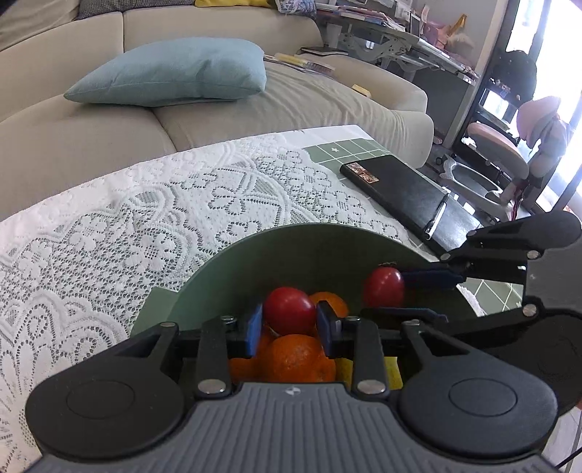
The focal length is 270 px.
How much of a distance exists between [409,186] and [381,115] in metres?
0.48

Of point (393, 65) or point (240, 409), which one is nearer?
point (240, 409)

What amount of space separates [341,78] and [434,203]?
0.80 m

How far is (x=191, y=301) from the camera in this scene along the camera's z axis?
13.1 centimetres

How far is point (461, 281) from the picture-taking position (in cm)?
14.2

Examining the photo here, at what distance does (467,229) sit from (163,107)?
0.62 metres

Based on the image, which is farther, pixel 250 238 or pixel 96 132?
pixel 96 132

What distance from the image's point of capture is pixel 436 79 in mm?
1657

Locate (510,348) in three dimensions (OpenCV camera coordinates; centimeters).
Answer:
(8.9, 4.3, 7.7)

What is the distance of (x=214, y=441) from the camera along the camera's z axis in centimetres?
4.0

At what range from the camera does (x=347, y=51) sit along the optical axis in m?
1.11

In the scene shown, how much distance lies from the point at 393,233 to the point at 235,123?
0.35 meters

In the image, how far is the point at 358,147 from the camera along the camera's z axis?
1.576ft

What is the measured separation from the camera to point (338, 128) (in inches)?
21.02

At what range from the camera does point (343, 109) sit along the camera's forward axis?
2.125 ft

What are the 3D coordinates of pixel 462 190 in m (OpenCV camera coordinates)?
(0.899, -0.278, 1.219)
